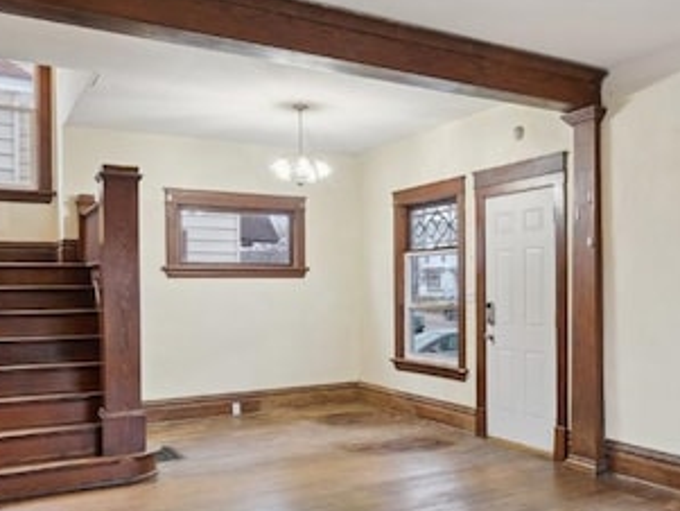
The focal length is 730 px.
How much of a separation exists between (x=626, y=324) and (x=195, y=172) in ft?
14.1

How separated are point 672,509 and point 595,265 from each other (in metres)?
1.60

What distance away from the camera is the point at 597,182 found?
15.3 ft

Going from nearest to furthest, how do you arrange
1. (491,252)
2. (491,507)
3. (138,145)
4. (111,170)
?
(491,507) → (111,170) → (491,252) → (138,145)

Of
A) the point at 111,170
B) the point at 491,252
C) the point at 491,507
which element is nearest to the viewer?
the point at 491,507

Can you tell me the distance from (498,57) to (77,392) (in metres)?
3.55

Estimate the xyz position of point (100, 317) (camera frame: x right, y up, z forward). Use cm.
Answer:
(-165, -45, 539)

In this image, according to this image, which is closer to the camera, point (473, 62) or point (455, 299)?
point (473, 62)

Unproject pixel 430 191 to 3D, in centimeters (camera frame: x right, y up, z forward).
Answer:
(84, 58, 661)

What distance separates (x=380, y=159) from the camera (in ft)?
24.6

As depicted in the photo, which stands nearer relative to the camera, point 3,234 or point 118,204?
point 118,204

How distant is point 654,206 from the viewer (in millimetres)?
4243

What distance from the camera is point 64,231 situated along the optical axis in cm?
703

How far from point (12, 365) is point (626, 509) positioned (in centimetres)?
416

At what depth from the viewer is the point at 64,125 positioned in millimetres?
6762

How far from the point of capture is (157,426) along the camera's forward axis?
21.7ft

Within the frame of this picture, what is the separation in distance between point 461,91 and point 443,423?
3151 mm

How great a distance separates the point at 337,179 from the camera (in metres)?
7.75

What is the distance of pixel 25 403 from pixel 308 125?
3.11 meters

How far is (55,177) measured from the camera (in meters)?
7.59

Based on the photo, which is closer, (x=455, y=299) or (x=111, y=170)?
(x=111, y=170)

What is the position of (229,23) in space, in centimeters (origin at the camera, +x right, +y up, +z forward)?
(-50, 108, 355)

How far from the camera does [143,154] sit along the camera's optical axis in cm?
693
